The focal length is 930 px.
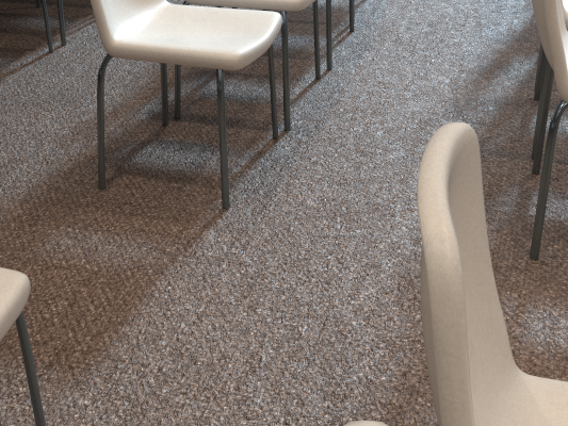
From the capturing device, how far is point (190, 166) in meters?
3.05

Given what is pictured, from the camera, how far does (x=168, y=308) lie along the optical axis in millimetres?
2369

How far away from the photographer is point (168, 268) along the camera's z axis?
252 cm

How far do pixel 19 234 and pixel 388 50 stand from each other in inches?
77.0

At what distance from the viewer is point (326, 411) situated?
206cm

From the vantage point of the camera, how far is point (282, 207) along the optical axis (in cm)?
281

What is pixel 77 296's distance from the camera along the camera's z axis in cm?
241

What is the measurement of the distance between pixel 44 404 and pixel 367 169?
1.35 metres

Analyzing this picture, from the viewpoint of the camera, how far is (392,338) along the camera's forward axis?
2278mm

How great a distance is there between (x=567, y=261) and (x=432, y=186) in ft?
5.47

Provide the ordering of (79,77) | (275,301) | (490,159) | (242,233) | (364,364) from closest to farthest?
(364,364) → (275,301) → (242,233) → (490,159) → (79,77)

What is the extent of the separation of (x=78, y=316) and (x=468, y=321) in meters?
1.30

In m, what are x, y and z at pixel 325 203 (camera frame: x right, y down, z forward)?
(0.12, -0.03, 2.83)

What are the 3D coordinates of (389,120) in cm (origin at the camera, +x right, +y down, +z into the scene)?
(38, -33, 336)

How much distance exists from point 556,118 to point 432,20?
2077 mm

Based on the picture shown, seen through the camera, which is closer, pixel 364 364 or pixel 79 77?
pixel 364 364

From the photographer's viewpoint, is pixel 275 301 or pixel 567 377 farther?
pixel 275 301

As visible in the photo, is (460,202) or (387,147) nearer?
(460,202)

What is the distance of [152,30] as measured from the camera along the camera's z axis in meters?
2.86

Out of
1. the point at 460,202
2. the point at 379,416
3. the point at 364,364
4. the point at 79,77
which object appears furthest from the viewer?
the point at 79,77

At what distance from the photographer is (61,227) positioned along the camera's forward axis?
2.71 m

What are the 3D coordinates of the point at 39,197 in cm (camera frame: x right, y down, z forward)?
(-75, -5, 286)

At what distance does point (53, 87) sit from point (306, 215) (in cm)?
141
